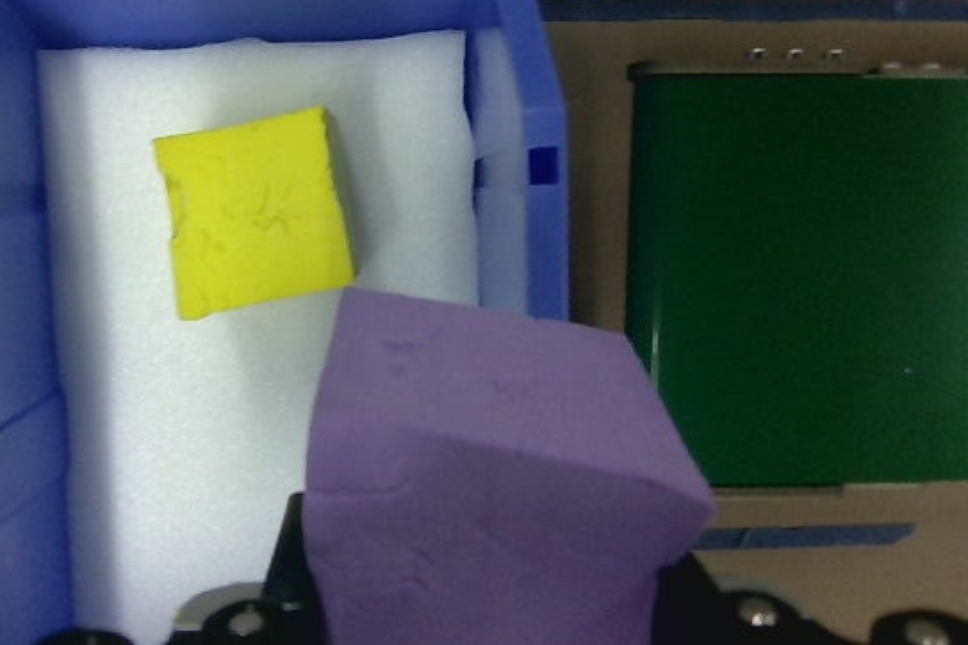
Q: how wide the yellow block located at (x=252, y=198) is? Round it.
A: About 5 centimetres.
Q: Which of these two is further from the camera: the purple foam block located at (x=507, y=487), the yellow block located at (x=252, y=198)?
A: That would be the yellow block.
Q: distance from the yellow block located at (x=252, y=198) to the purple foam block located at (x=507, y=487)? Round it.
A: They're about 17 centimetres apart.
